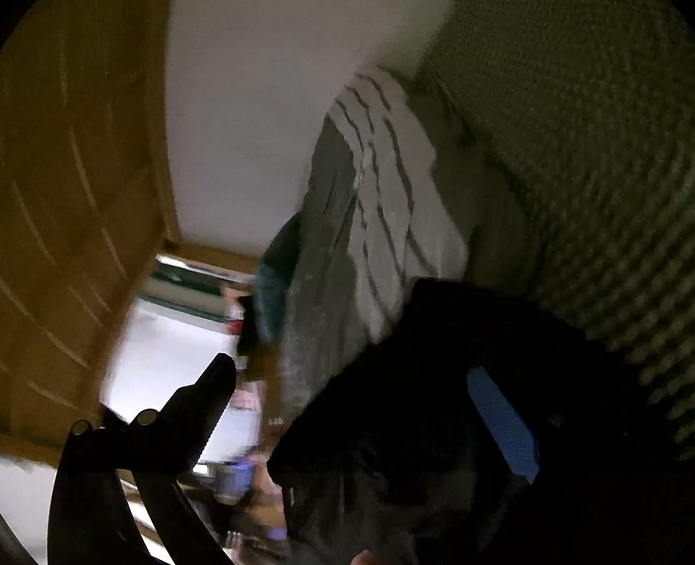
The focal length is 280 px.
Input: What's the z-distance of pixel 573,253 from the camera? Roughly is fine.
Output: 0.15 meters
Input: How far back from the lens is pixel 299,160? Roughly is fine.
Output: 0.92 meters
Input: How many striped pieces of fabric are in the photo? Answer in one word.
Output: One
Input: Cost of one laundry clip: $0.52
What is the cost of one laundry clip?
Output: It is $0.52.
Input: Camera-wise, the spot at 390,192 or pixel 337,150, which is closer?
Output: the spot at 390,192
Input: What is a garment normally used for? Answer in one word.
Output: Wearing
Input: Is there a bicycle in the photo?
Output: No, there isn't one.
